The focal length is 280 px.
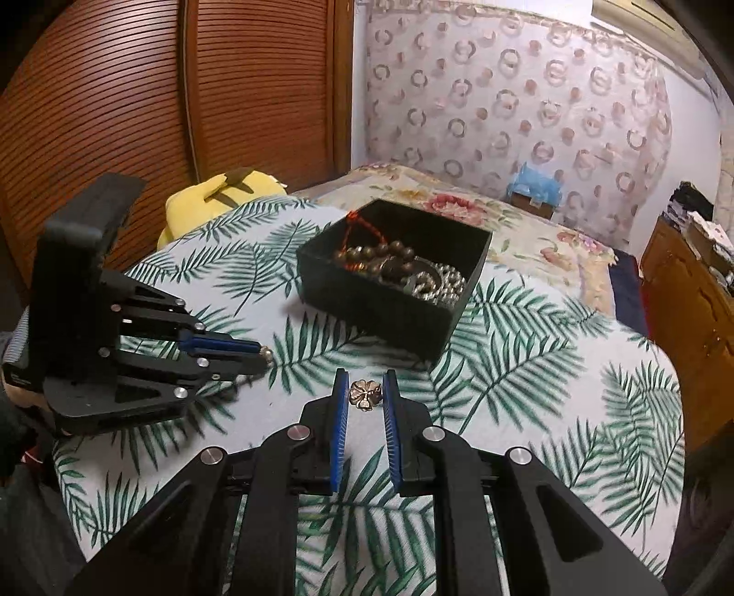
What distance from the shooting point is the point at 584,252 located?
91.4cm

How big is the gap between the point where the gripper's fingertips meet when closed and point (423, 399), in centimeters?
7.0

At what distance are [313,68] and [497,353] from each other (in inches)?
51.86

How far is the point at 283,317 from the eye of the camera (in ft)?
0.78

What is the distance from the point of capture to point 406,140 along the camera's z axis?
1.88m

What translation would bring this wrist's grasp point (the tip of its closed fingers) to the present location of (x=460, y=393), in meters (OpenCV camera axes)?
(0.066, 0.022, 0.056)

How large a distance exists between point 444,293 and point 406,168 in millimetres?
1321

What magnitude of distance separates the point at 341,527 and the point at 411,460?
0.09m

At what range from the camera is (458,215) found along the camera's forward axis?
105.4 centimetres

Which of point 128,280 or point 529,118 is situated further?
point 529,118

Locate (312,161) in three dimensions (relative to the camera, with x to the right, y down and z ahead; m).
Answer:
(-0.247, -0.693, 1.180)

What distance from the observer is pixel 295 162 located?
109.7 cm

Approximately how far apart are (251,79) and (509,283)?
3.478 ft

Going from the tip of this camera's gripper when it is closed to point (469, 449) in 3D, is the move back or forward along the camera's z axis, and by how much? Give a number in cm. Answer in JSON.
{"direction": "back", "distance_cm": 5.8}

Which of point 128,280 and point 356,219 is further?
point 356,219

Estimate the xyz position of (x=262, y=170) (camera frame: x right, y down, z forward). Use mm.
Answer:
(-406, -545, 963)

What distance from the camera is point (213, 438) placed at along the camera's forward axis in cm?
15.4

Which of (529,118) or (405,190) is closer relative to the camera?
(405,190)

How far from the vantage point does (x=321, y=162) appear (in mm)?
1234

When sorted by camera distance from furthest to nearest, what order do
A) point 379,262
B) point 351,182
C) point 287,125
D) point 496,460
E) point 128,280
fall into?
point 351,182 → point 287,125 → point 379,262 → point 128,280 → point 496,460

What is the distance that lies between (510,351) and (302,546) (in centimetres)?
20.7

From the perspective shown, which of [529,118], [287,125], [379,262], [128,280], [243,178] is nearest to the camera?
[128,280]

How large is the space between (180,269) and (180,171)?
0.69m

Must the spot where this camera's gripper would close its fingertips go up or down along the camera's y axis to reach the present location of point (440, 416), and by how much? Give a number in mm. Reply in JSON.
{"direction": "down", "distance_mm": 34}

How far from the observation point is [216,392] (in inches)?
7.09

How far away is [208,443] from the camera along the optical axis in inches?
5.94

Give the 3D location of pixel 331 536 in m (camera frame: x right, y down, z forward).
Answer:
(-0.019, 0.124, 0.117)
